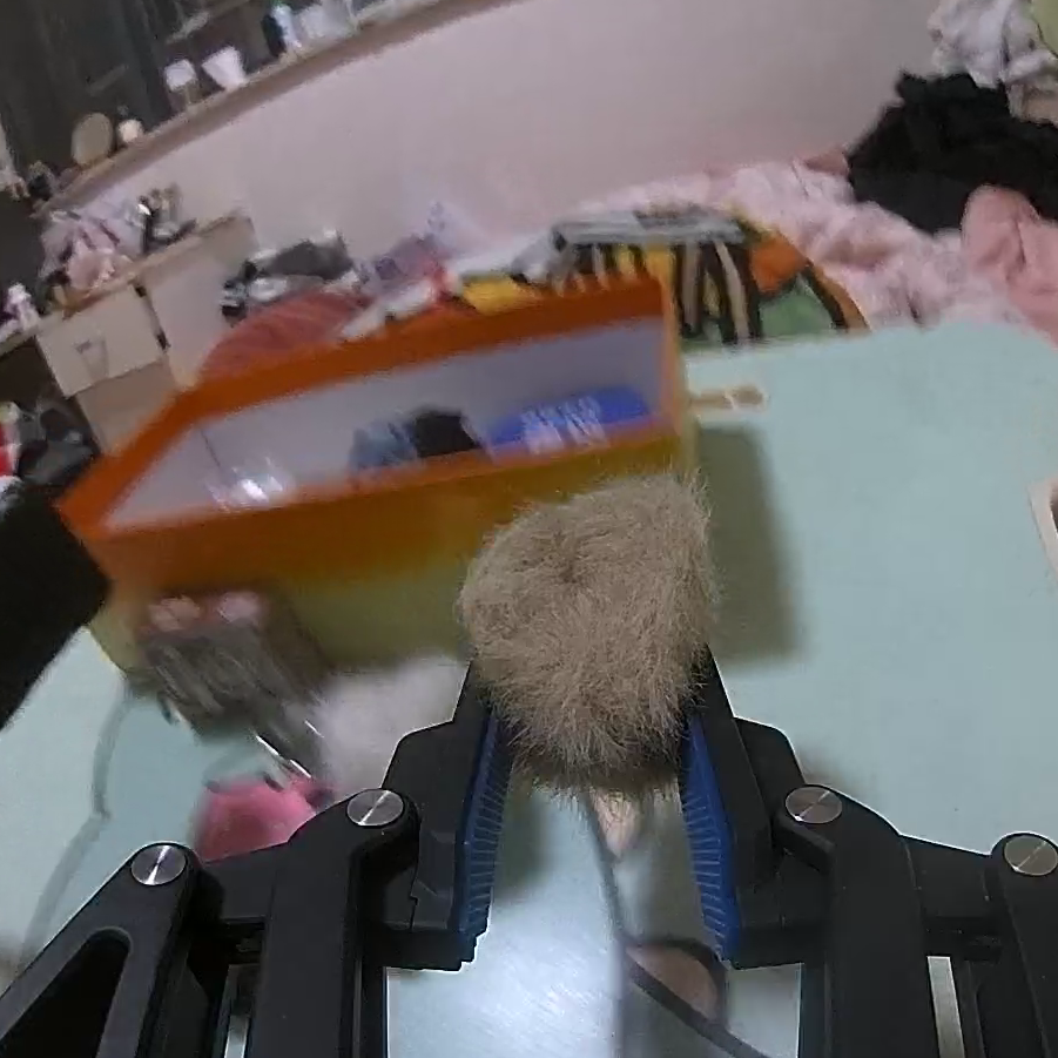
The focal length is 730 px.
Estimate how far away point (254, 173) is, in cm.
144.0
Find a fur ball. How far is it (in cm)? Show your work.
Position in the image: (585, 608)
Edge pixels: (476, 652), (708, 627)
Size in pixels = √((708 − 476)² + (652 − 627)²) = 233 px
Real size ≈ 3.6 cm
Distance = focal length × real size / size in pixels = 730 × 3.6 / 233 = 11.3 cm
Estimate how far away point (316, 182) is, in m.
1.437
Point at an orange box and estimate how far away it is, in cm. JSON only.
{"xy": [251, 412], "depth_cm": 32.0}
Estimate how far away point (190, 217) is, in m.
1.516
